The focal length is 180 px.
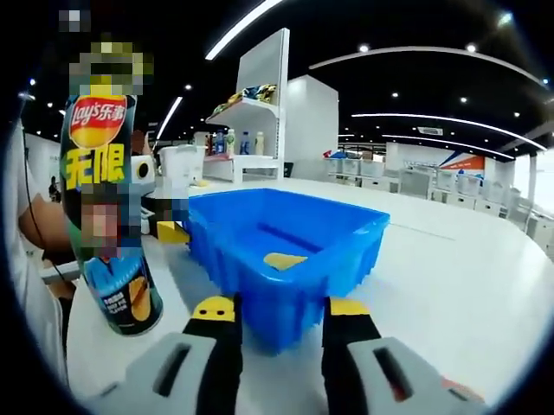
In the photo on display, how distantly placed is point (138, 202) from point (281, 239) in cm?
23.1

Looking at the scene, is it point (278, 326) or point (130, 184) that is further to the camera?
point (130, 184)

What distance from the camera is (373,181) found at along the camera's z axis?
2.193m

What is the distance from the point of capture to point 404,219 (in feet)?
1.338

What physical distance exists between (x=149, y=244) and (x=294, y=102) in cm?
313.2

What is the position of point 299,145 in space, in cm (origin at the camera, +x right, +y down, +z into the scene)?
(20.7, -100.3, 280.8)

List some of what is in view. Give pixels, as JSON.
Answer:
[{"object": "chip container", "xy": [106, 190]}, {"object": "white desk", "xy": [450, 277]}, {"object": "blue box", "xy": [290, 251]}]

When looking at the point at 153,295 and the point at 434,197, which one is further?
the point at 434,197

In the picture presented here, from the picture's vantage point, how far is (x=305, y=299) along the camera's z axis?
8.8 cm

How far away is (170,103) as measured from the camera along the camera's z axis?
137.97 inches

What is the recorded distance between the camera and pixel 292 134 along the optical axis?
2849 millimetres

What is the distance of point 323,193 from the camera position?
75.2 cm

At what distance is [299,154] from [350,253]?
2.871m

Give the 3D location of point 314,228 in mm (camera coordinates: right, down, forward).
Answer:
(38, 27, 238)

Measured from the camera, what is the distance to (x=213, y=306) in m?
0.079

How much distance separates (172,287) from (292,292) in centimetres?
15.2

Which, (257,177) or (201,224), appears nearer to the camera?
(201,224)

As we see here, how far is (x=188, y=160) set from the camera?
95.0 cm
